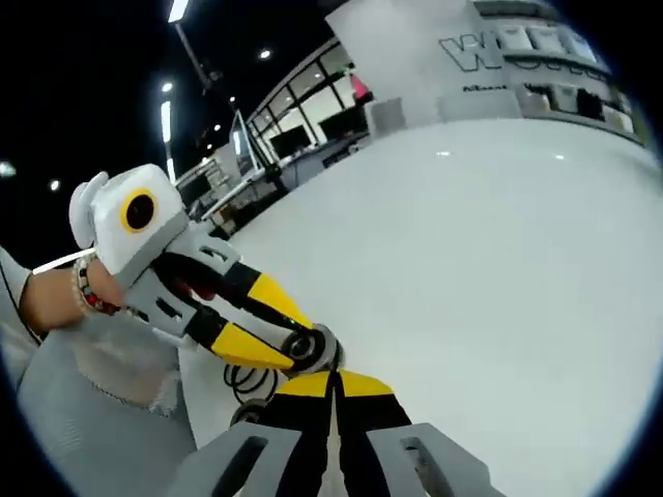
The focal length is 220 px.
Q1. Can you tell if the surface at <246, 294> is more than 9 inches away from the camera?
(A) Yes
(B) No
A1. B

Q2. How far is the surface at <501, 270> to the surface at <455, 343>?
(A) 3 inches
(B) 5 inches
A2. A

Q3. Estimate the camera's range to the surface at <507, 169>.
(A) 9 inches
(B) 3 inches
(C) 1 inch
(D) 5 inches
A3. A

